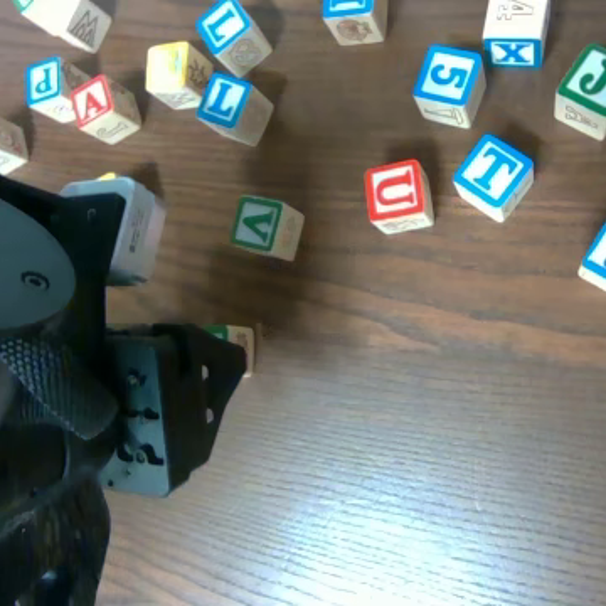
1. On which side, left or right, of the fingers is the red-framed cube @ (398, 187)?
right
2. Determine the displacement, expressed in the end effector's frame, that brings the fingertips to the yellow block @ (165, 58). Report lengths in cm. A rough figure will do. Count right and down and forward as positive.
[-13, -7, 31]
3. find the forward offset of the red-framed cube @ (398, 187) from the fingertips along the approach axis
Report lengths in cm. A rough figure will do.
22
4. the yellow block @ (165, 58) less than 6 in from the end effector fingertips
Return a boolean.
false
